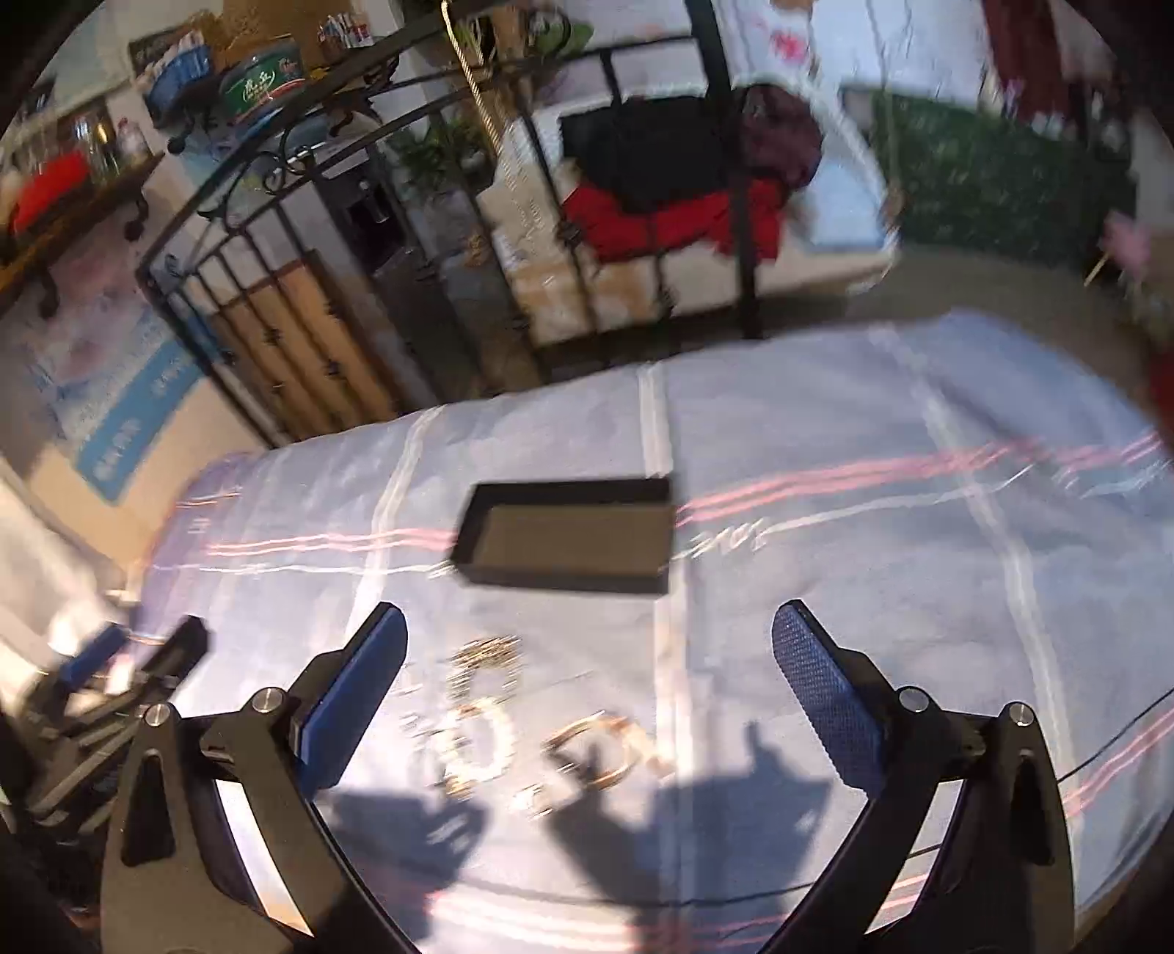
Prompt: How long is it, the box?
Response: 8.0 inches

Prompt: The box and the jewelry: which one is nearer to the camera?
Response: the jewelry

